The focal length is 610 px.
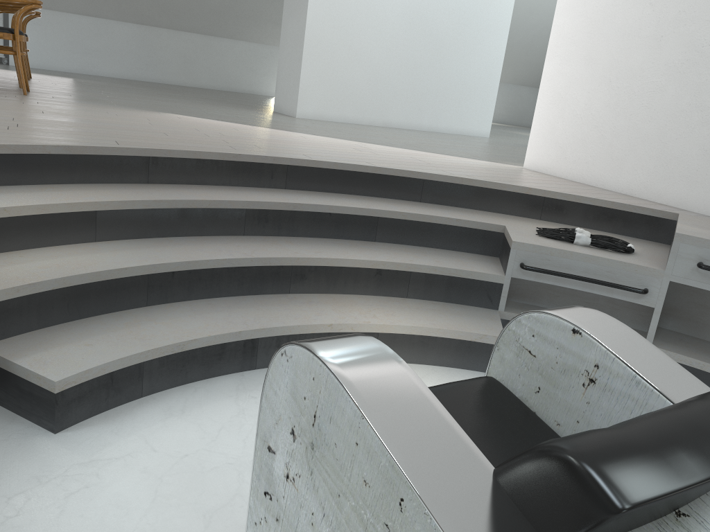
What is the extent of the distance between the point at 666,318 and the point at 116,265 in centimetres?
253

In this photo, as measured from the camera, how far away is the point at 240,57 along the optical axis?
1114cm

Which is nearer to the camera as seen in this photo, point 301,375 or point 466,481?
point 466,481

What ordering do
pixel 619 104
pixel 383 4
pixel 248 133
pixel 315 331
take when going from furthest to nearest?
pixel 383 4, pixel 248 133, pixel 619 104, pixel 315 331

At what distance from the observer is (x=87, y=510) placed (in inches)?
60.9

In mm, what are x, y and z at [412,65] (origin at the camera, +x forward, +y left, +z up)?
(7023, -654, 2083)

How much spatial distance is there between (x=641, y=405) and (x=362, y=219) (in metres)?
2.01

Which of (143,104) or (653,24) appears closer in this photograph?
(653,24)

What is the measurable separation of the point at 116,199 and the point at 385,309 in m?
1.25

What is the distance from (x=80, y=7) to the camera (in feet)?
31.6

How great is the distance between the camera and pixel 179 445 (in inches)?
73.1

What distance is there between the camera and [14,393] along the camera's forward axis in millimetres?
1889

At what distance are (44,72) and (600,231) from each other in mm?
8343

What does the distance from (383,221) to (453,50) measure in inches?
185

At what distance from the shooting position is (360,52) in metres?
6.69

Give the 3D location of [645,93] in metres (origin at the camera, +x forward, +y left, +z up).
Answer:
(3.62, -1.71, 0.91)

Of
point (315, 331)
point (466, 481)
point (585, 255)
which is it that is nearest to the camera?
point (466, 481)

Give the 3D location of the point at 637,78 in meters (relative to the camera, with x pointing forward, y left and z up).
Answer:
(3.67, -1.69, 1.01)

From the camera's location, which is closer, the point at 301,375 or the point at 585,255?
the point at 301,375

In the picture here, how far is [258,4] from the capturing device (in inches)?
403

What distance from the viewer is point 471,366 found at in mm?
2649

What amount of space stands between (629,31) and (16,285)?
11.7ft

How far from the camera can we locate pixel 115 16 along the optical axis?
997 centimetres
